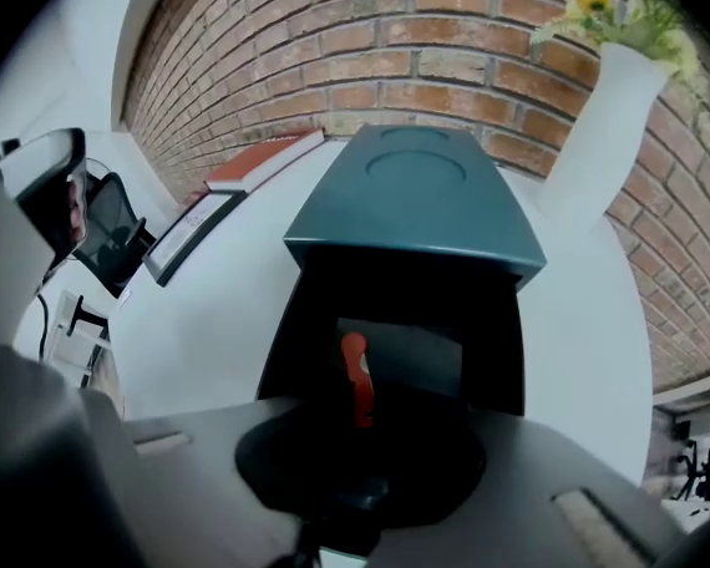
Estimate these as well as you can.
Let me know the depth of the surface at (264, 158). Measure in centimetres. 30.6 centimetres.
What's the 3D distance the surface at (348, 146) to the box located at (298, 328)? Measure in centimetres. 18.7 centimetres.
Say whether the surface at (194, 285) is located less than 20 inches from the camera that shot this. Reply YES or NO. YES.
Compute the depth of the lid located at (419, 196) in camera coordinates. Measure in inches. 4.4 inches.
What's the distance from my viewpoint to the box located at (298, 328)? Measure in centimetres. 10.9 centimetres.
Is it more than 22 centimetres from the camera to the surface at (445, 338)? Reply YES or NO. NO.
